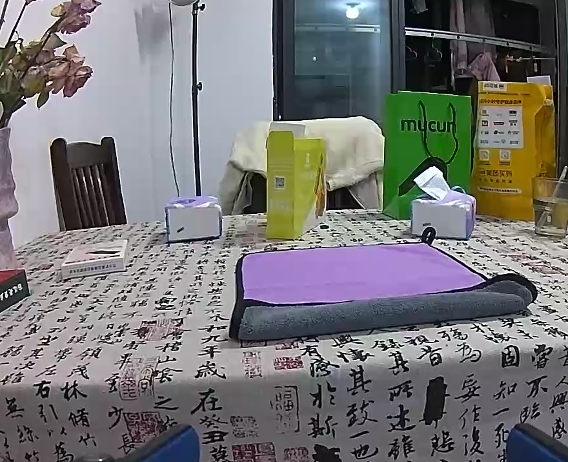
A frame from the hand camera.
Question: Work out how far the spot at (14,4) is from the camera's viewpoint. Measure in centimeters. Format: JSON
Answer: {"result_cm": 87.5}

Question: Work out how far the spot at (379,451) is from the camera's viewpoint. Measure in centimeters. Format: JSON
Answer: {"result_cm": 36.0}

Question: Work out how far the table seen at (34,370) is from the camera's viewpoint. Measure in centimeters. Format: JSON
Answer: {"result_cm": 36.9}

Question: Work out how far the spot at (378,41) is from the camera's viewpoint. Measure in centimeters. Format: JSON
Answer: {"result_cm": 245.9}

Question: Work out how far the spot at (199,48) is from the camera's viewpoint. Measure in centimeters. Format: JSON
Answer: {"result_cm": 215.1}

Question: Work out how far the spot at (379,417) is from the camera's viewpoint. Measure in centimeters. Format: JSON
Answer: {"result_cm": 35.7}

